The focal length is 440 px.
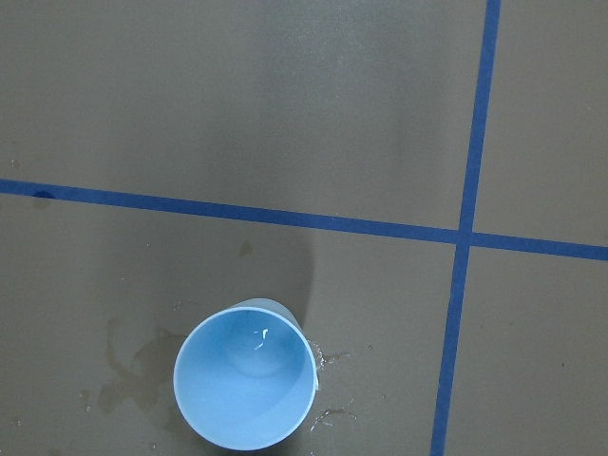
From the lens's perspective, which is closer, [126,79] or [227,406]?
[227,406]

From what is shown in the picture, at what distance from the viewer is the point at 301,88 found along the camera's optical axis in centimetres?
31.0

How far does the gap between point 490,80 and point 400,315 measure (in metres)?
0.18

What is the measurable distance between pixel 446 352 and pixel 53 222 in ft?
0.98

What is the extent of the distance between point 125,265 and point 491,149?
27.4 centimetres

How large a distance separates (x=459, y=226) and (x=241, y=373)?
0.612ft

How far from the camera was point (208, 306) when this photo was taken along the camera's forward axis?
31.6 centimetres

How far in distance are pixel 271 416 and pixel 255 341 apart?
0.06m

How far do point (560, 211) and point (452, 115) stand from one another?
10.3cm

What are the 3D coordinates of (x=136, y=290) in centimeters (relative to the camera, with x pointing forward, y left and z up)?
(31.5, 12.1, -4.6)

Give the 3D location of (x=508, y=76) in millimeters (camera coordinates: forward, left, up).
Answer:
(310, -145, 106)

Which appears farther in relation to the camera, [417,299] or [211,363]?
[417,299]

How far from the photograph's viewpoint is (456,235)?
0.31 m

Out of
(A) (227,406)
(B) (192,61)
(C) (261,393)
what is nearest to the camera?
(A) (227,406)

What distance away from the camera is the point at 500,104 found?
311mm

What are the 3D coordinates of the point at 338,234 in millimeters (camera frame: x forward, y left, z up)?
(314, -25, -6)

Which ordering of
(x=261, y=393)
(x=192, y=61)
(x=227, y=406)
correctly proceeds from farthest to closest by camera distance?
1. (x=192, y=61)
2. (x=261, y=393)
3. (x=227, y=406)

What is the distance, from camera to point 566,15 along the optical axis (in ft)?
1.01

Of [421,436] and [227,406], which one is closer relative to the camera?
[227,406]

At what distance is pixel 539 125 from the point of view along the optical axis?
1.022 ft

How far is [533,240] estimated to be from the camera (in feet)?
1.03

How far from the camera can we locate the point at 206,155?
312 mm

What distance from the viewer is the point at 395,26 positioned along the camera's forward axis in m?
0.31
